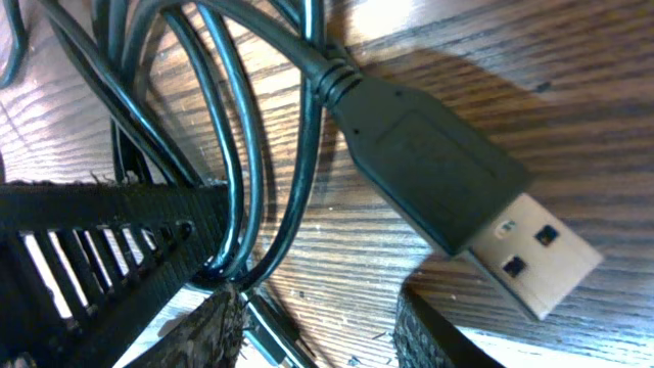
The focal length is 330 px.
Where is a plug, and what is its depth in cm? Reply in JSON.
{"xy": [448, 179], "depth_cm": 5.7}
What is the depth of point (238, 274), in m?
0.116
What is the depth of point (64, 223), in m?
0.079
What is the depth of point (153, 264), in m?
0.094
